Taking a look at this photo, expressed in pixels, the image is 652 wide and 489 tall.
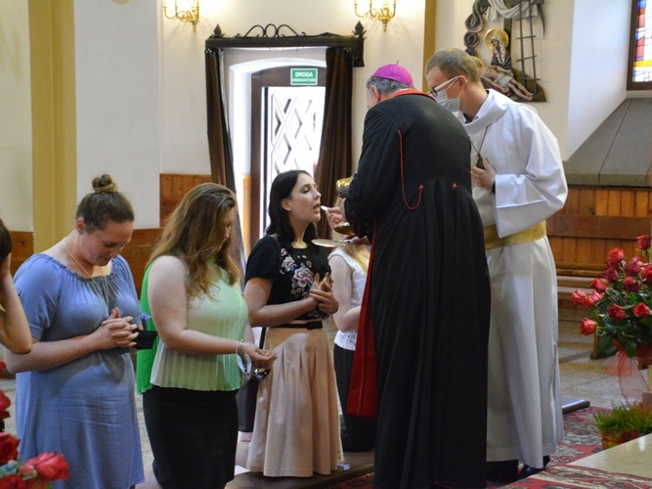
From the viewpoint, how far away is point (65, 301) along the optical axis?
2789 mm

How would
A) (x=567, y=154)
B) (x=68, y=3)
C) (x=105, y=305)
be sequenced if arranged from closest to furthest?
(x=105, y=305), (x=68, y=3), (x=567, y=154)

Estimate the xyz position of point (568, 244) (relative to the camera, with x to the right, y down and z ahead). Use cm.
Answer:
(263, 1, 1007)

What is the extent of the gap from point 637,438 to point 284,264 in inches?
63.8

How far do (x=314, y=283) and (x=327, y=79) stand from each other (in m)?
7.46

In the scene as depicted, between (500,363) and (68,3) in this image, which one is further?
(68,3)

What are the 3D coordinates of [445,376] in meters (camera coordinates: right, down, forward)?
(0.42, 0.46, 3.27)

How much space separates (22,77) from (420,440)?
4113mm

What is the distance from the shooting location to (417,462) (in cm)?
318

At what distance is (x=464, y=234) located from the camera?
130 inches

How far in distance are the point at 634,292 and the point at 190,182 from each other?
28.1 feet

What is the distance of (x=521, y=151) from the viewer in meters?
3.79

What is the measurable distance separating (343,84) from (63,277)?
27.4 feet

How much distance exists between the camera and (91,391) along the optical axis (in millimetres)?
2825

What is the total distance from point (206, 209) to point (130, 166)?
347 cm

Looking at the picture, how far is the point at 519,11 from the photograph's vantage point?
32.4ft

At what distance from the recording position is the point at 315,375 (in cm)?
381

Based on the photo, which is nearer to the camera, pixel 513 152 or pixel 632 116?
pixel 513 152

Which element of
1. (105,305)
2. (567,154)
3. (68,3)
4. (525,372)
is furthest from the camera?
(567,154)

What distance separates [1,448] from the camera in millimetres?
1193

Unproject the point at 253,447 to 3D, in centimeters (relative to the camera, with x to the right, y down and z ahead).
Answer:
(-30, 84, 385)

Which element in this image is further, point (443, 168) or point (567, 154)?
point (567, 154)

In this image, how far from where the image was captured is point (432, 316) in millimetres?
3241
